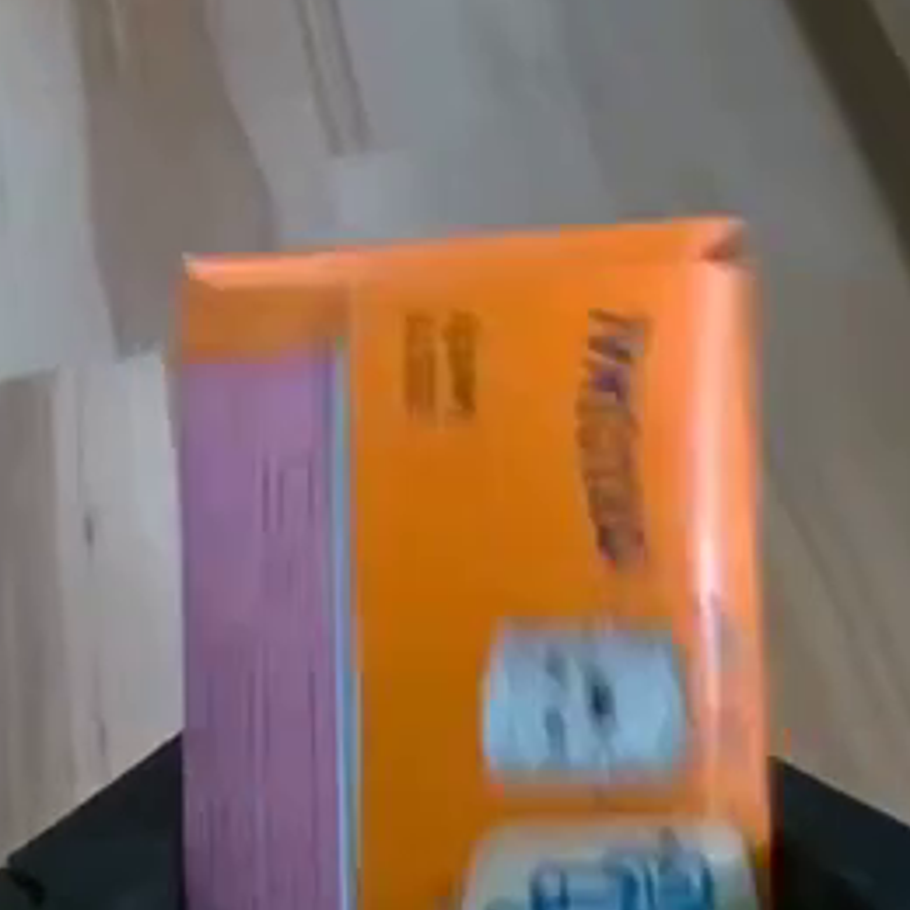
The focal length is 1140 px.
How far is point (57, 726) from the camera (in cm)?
21.6
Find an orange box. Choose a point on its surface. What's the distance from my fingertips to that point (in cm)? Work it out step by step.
Where the fingertips would meet: pixel (464, 768), depth ≈ 10.9 cm
Orange box: pixel (463, 404), depth ≈ 7.4 cm
Ahead = object depth - fingertip depth = 7.4 - 10.9 = -3.5 cm
Right of the fingertips ≈ -0.3 cm
Down from the fingertips ≈ -3.0 cm
Distance = sqrt(ahead^2 + right^2 + down^2) = sqrt((-3.5)^2 + (-0.3)^2 + (-3.0)^2) = 4.6 cm
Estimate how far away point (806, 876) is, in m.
0.076
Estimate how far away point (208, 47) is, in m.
0.287
